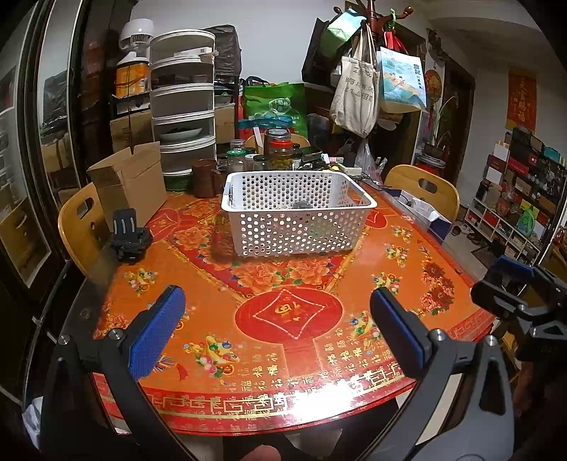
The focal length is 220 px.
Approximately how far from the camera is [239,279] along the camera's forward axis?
39.5 centimetres

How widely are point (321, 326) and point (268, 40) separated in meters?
1.691

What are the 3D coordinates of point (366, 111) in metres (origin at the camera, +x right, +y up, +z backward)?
(0.425, 0.536, -0.882)

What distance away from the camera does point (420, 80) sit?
2.382ft

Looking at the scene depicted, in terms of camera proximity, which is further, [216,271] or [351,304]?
[216,271]

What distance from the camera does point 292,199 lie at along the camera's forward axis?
0.586 metres

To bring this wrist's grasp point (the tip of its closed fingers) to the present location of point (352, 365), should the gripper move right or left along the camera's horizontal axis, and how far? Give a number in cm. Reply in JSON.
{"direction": "right", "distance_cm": 10.8}

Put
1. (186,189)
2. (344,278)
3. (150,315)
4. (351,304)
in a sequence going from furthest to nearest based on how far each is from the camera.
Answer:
(186,189) → (344,278) → (351,304) → (150,315)

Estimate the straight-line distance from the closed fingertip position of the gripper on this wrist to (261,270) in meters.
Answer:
0.296

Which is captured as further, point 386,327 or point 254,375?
point 254,375

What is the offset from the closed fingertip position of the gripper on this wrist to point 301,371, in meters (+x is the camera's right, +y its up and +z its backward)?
(0.033, -0.171, -0.120)

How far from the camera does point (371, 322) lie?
0.316 metres

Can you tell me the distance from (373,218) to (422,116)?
2.072 meters

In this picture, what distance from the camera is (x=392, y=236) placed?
1.735 feet

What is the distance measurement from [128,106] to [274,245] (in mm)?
1173

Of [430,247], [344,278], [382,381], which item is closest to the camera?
[382,381]

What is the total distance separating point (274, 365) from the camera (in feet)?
0.846

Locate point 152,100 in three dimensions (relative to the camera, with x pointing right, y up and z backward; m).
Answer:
(-0.421, 0.411, -0.553)

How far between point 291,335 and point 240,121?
3.797ft

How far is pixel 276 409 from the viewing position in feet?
0.660

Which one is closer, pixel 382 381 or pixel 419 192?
pixel 382 381

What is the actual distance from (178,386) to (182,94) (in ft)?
2.431

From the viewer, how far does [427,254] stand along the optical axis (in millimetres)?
466

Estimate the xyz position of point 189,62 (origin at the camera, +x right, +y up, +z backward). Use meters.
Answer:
(-0.280, 0.505, -0.507)

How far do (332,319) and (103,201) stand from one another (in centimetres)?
59.4

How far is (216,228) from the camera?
20.97 inches

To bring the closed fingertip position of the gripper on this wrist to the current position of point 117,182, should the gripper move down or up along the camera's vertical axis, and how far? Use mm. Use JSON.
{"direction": "up", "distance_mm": 129}
